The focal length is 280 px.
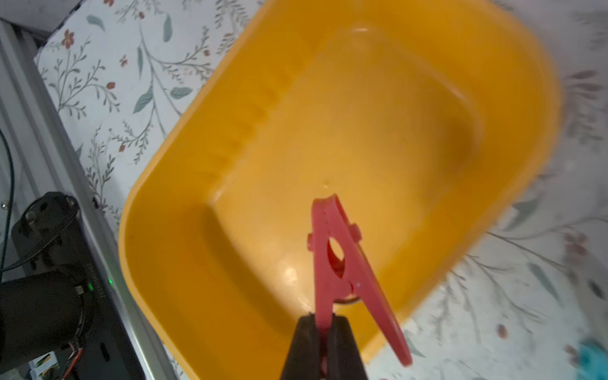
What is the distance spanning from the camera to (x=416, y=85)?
0.19 meters

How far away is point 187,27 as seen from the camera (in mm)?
260

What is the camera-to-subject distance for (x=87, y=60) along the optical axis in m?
0.30

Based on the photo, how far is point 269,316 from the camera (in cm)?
21.3

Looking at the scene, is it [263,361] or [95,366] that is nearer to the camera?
[263,361]

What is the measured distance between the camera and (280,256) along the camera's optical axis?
222mm

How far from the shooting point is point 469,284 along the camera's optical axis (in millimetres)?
182

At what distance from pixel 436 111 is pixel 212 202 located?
0.601 feet

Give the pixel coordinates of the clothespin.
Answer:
(337, 260)

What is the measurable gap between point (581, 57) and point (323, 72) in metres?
0.17

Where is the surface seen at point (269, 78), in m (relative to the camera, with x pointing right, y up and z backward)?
(-0.023, 0.072, -0.191)

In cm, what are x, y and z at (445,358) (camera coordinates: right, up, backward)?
(9.6, -10.5, -18.6)

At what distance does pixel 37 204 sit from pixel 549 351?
0.44m

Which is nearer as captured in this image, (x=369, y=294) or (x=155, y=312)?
(x=369, y=294)

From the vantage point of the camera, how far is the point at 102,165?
11.27 inches

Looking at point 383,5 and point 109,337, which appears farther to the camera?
point 109,337

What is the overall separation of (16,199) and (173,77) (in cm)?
22.3

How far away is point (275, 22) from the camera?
164 mm
